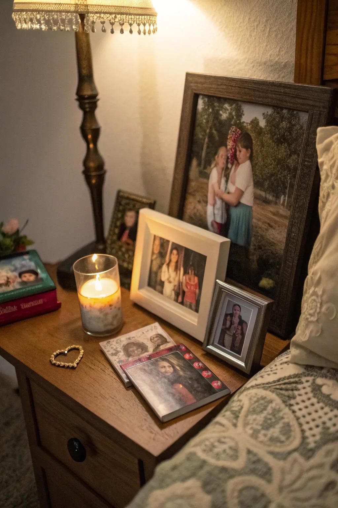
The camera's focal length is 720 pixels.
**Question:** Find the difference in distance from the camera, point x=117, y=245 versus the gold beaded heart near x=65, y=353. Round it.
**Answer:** 18 centimeters

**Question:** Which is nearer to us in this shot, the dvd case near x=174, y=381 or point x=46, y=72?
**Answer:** The dvd case near x=174, y=381

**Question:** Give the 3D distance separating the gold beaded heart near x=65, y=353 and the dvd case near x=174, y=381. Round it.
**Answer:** 17 centimeters

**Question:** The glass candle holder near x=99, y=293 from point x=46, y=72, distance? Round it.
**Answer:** 53 centimeters

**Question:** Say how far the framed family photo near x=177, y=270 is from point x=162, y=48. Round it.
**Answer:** 37 centimeters

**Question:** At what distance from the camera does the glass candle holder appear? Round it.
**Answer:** 105 centimeters

